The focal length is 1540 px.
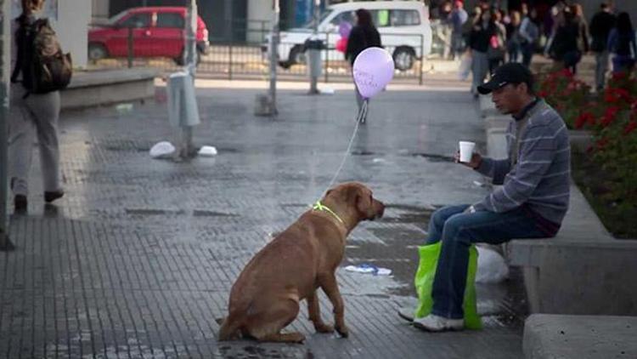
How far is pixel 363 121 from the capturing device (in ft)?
71.8

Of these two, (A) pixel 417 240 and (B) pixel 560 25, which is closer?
(A) pixel 417 240

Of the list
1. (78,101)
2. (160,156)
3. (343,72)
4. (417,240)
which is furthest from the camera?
(343,72)

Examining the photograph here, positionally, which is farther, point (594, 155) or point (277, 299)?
point (594, 155)

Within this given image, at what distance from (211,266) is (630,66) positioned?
18.4 metres

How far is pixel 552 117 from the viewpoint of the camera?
8.60 meters

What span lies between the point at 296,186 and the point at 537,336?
778 cm

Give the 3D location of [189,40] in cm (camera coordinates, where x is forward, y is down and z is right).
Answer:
(1734, -157, -145)

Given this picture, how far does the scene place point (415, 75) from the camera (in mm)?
34750

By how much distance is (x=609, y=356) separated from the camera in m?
6.84

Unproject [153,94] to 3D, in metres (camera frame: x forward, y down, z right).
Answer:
(26.70, -1.48, -2.87)

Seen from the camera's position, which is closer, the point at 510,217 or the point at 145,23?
the point at 510,217

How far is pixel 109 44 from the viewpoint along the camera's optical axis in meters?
30.1

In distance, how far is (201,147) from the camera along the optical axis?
58.5 feet

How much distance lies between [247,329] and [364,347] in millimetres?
665

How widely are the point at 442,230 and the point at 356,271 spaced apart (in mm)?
1591

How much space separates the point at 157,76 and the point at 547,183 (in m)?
19.4

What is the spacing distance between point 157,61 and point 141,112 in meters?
7.86

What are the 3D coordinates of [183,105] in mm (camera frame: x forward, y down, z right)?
(16500, -790, -1447)

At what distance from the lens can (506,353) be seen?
324 inches

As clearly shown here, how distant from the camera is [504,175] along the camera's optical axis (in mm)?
9078

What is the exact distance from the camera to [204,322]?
28.3 ft

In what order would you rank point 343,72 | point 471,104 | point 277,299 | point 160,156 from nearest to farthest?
point 277,299
point 160,156
point 471,104
point 343,72
